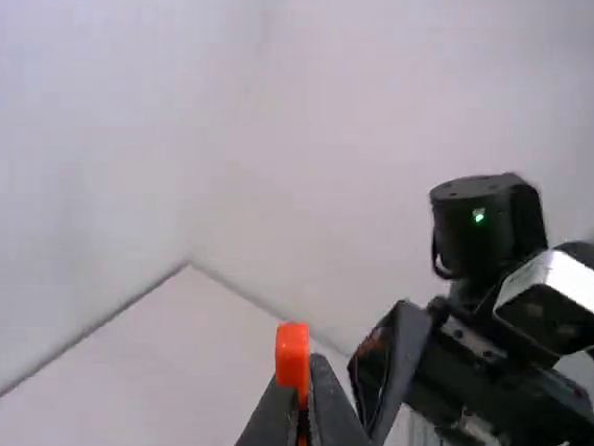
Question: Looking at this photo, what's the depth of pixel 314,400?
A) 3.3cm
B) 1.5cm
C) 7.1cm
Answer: C)

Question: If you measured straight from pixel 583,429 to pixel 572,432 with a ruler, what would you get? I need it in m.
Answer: 0.006m

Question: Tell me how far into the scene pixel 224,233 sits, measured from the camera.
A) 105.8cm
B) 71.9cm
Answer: A)

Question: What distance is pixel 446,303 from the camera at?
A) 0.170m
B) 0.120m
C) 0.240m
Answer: C)

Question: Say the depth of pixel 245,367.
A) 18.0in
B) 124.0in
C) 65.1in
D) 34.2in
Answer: D)

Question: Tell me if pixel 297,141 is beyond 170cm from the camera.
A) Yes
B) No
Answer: B)

